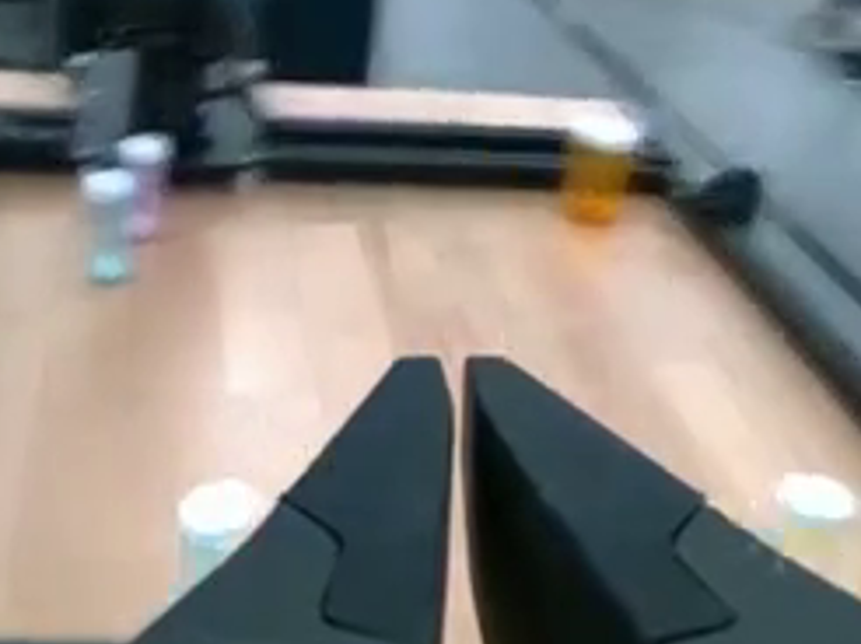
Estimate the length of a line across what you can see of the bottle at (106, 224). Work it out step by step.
Real size: about 6.8 cm
Edges: (106, 169), (106, 281)
Size in the image = 281 - 169 = 112 px
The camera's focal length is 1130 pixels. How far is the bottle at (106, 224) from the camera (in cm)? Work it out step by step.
Depth = focal length * real size / size in the image = 1130 * 6.8 / 112 = 68.6 cm
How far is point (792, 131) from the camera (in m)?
3.743
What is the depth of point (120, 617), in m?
0.441
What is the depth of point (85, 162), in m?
0.761
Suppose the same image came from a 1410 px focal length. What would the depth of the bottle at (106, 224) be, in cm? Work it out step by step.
Depth = focal length * real size / size in the image = 1410 * 6.8 / 112 = 85.6 cm
